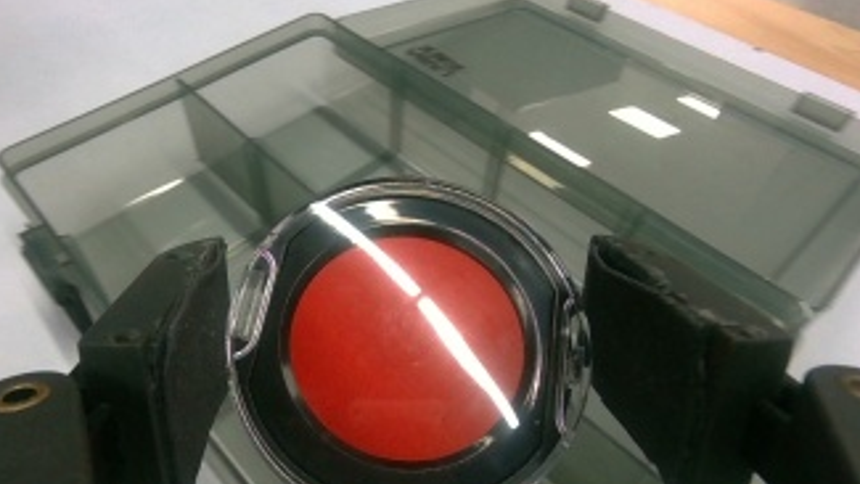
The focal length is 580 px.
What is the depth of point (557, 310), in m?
0.091
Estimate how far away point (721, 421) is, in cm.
7.3
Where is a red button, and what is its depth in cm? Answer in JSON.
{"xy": [406, 345], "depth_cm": 9.0}
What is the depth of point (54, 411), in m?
0.065
